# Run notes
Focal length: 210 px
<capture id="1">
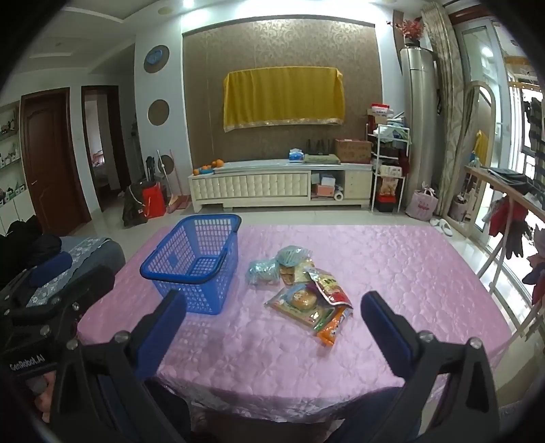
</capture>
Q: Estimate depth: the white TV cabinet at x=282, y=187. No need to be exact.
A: 1742 mm.
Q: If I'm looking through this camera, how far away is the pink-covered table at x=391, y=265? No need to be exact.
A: 492 mm.
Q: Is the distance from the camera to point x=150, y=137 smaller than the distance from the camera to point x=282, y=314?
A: No.
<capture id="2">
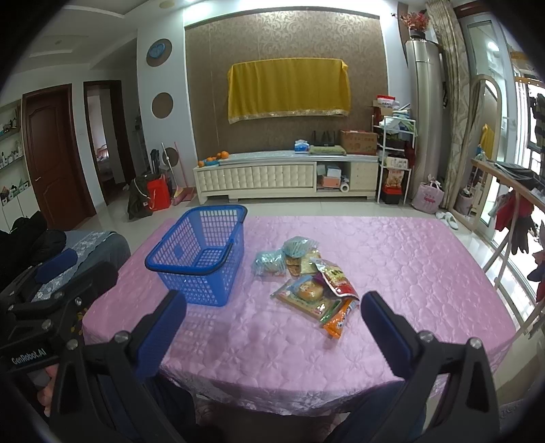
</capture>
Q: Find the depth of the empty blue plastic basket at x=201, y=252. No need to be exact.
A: 536 mm.
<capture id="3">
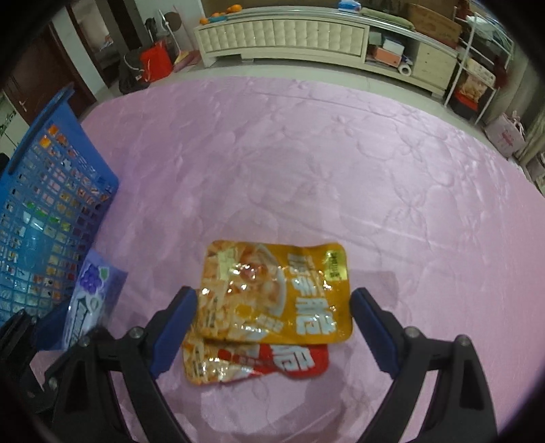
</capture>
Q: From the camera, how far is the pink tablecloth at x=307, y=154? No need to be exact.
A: 179 mm.
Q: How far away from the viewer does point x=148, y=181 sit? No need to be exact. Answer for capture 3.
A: 188 mm.
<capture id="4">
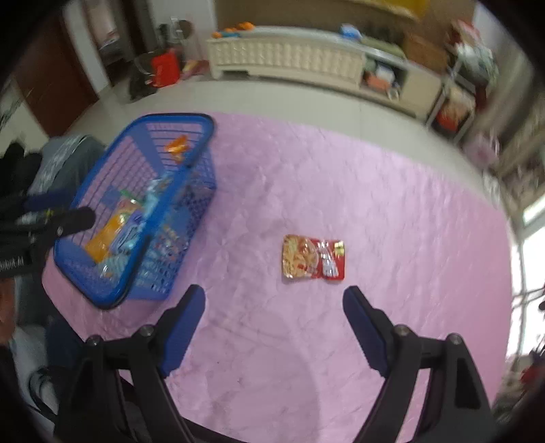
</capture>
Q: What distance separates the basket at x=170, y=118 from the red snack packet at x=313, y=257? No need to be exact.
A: 269 mm.
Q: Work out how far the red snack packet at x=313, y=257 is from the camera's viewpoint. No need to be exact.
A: 269 mm.
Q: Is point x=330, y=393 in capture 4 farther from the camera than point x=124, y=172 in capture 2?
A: No.
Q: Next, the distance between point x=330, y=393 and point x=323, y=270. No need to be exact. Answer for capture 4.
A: 168 mm.
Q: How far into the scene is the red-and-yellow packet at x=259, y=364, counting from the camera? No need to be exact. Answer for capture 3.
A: 107 mm.
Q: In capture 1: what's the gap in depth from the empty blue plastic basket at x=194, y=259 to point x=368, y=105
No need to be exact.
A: 1036 mm.
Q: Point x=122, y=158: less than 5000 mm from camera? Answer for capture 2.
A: Yes.
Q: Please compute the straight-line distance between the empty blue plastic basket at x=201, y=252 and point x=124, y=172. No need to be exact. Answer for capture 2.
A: 3461 mm.
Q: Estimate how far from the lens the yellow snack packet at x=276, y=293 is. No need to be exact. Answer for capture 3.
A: 118 mm.
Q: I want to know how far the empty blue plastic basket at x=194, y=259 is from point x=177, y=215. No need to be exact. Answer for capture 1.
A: 1574 mm.
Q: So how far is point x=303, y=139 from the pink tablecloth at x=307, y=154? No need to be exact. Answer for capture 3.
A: 21 mm.
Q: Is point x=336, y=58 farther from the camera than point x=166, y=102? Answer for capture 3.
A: Yes.
